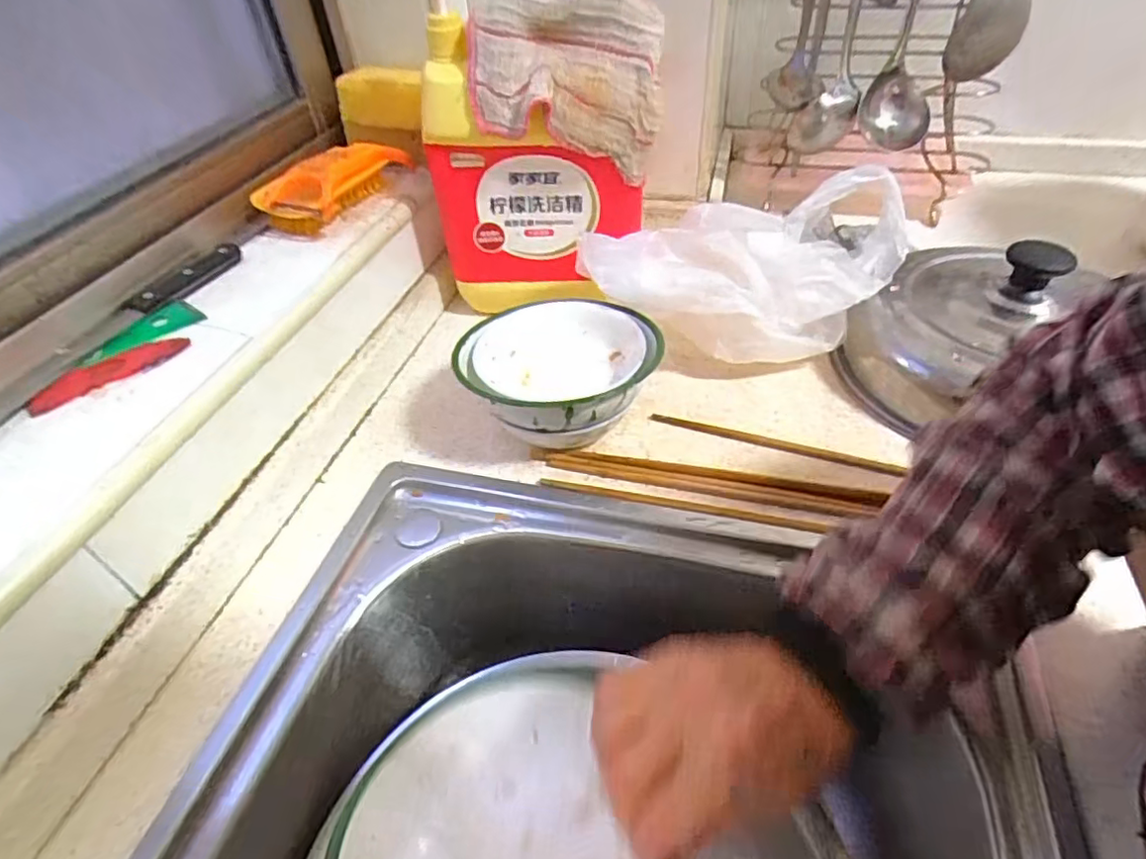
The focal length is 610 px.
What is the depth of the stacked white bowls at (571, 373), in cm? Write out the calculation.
Endpoints: (451, 358), (663, 358)
True span ≈ 17.6 cm
Span in the image = 663 - 451 = 212 px
Distance from the camera = focal length * true span / span in the image = 610 * 17.6 / 212 = 50.6 cm
